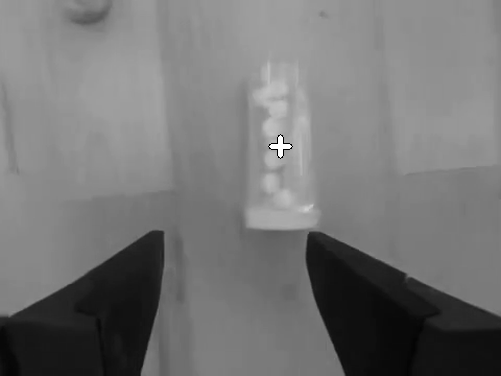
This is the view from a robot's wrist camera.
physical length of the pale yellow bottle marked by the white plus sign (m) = 0.071
